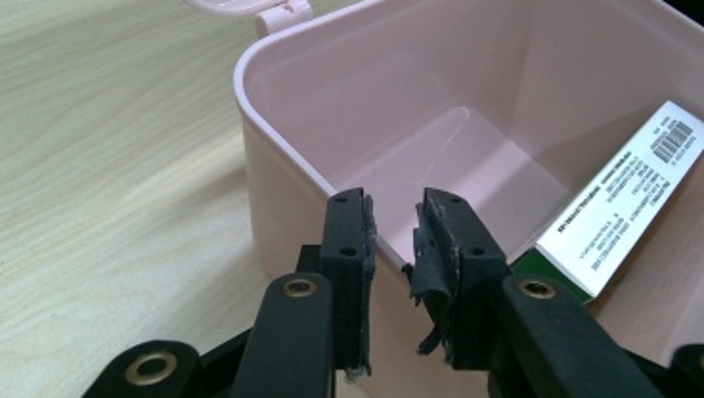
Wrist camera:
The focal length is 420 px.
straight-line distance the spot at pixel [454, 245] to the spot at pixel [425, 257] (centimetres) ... 0.9
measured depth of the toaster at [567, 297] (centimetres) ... Not in this picture.
